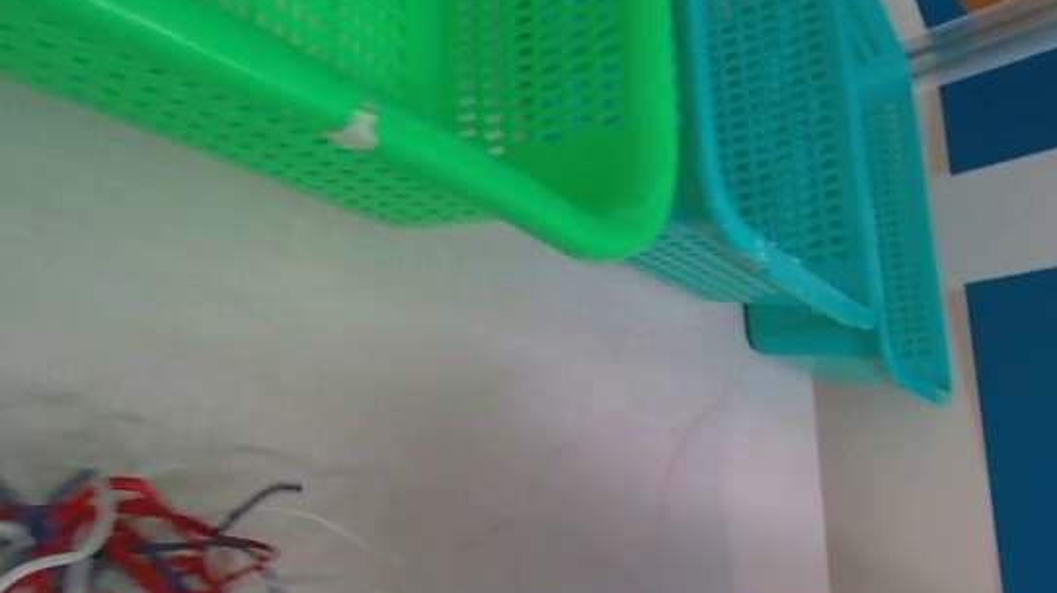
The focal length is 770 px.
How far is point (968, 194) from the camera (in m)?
0.72
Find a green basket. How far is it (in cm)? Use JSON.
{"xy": [420, 75], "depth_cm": 31.1}
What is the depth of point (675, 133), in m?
0.28
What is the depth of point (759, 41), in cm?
53.2
